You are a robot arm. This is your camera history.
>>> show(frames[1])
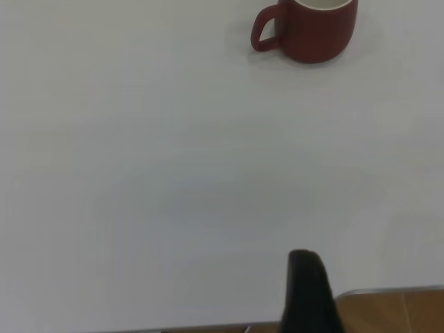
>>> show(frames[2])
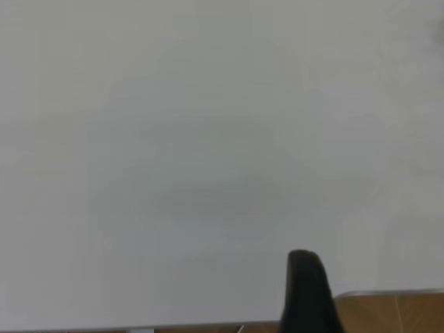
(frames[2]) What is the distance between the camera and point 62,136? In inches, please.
21.2 in
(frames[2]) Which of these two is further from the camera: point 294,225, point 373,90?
point 373,90
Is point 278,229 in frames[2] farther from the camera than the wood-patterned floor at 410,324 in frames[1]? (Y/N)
N
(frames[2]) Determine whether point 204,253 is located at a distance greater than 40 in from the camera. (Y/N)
N
